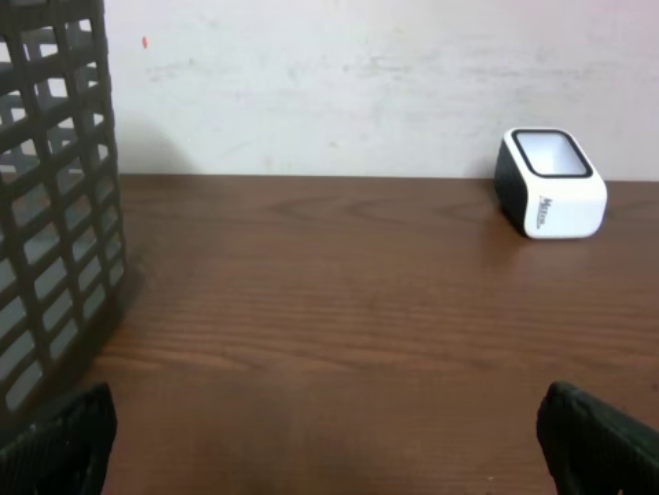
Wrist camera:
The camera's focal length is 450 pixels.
Is the small white box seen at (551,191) less than 70 cm away from the gripper tips or not?
(A) Yes
(B) No
(A)
